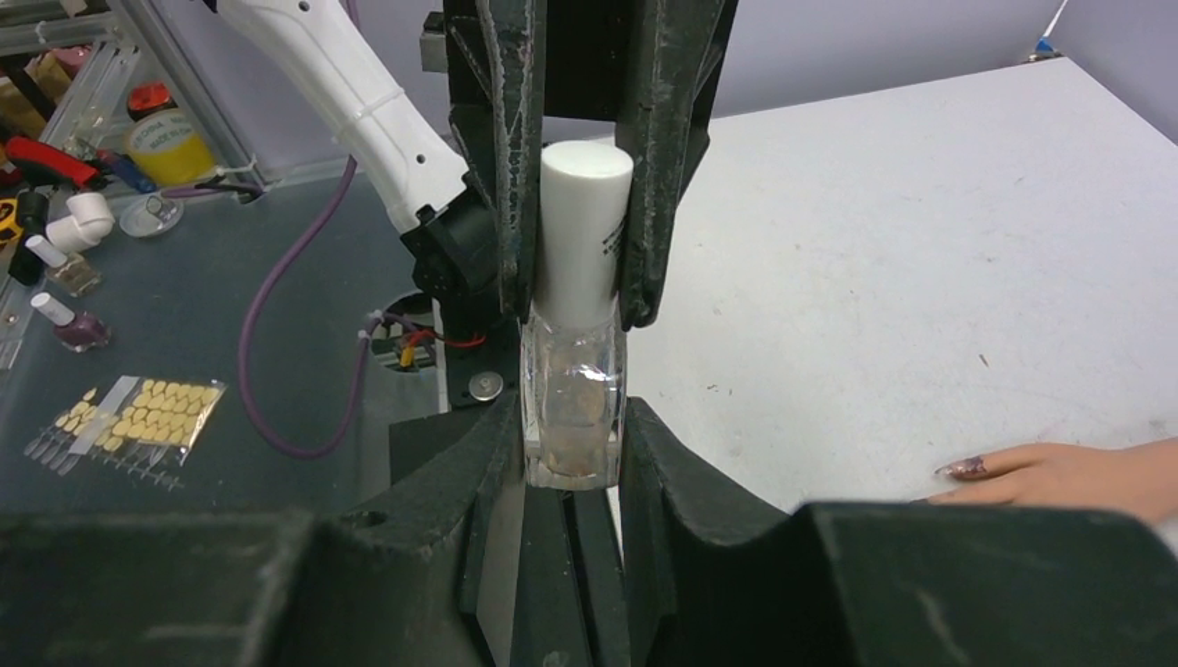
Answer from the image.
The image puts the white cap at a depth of 4in.
